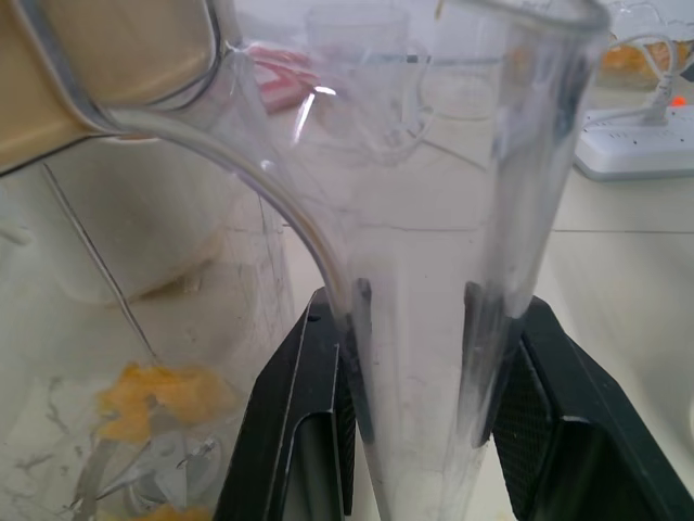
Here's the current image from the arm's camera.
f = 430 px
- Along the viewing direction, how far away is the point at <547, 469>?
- 6.2 centimetres
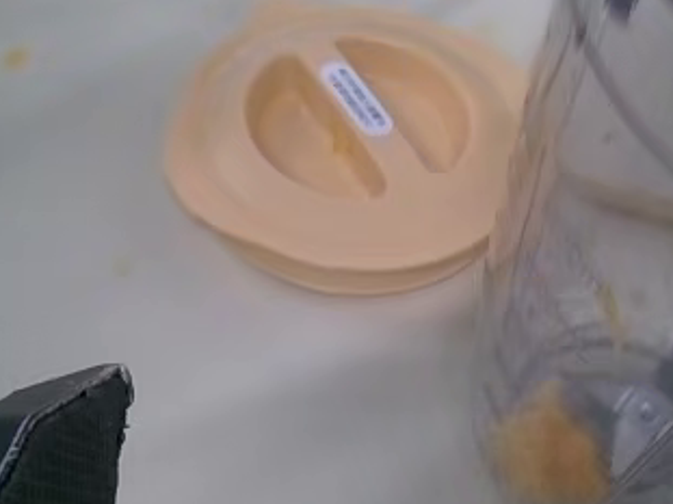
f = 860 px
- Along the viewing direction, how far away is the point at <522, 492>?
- 24.2 centimetres
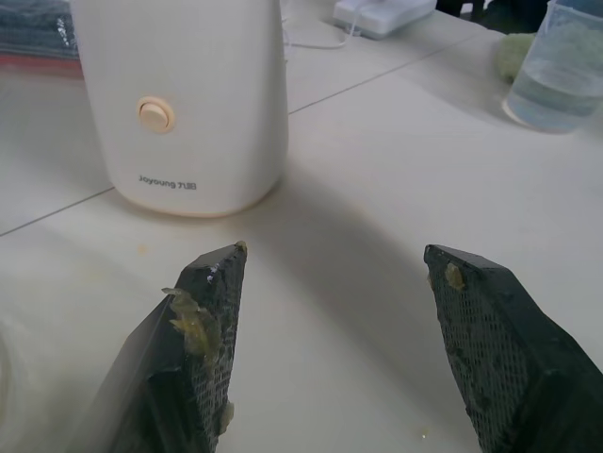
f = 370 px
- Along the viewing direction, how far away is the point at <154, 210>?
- 26.2 centimetres
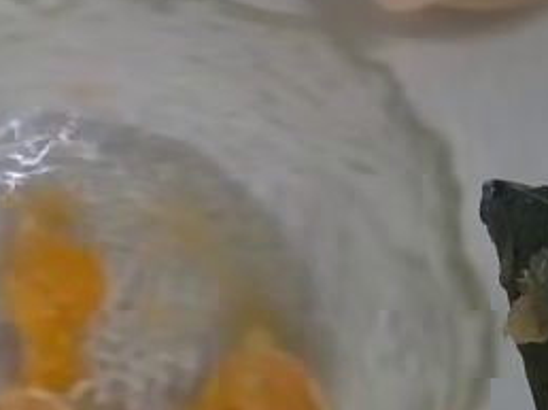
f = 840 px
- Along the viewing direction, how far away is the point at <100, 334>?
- 23.8 centimetres
